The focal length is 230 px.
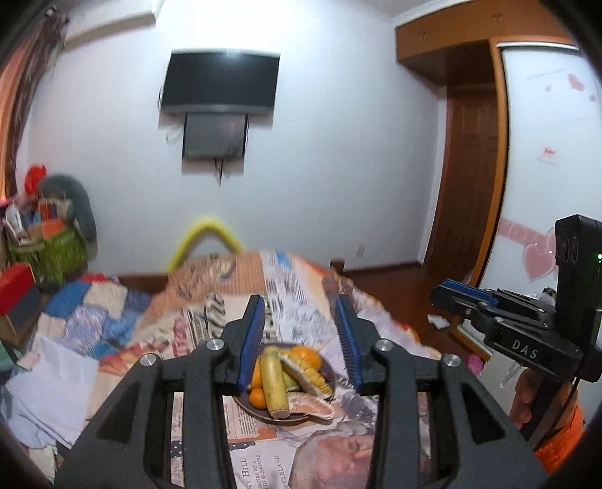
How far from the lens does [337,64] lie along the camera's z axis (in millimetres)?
1372

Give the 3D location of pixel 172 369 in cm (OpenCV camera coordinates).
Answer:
(-4.7, 4.6, 6.5)

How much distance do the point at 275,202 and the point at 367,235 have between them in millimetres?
892

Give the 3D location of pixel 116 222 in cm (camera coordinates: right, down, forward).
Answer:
(-127.7, -13.7, 121.7)

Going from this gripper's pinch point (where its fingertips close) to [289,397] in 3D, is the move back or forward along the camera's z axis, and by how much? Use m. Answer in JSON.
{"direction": "forward", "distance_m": 0.187}

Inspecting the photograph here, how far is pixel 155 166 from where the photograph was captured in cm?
122.1

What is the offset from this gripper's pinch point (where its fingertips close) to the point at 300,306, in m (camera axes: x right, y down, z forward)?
(-0.003, 0.149, 0.518)

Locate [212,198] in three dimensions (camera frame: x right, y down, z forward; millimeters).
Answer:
(-592, -292, 1439)

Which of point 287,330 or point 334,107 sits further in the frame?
point 334,107

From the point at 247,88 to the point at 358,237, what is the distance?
1.472 meters

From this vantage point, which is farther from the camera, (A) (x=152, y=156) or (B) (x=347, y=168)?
(B) (x=347, y=168)

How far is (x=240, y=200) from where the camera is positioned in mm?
1512

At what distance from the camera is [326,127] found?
153.7 centimetres

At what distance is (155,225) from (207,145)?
0.640 m

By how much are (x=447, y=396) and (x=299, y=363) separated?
33.0cm

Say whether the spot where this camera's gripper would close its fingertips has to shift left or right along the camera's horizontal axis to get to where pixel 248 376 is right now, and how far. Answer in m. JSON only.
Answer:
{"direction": "left", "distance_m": 0.019}

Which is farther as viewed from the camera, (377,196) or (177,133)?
(377,196)

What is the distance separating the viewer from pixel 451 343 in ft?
3.972

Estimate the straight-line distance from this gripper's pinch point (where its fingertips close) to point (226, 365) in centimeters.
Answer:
6.7

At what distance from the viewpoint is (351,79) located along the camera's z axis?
1452 millimetres

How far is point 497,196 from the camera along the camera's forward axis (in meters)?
0.935

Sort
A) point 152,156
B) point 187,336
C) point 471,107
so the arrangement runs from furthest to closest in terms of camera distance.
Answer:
point 471,107, point 152,156, point 187,336

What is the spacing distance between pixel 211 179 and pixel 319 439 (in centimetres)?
147.6

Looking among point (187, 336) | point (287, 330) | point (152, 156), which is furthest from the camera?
point (152, 156)

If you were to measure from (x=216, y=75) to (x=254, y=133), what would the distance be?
0.485 m

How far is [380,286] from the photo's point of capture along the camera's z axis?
1954mm

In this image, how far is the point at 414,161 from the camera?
6.317 feet
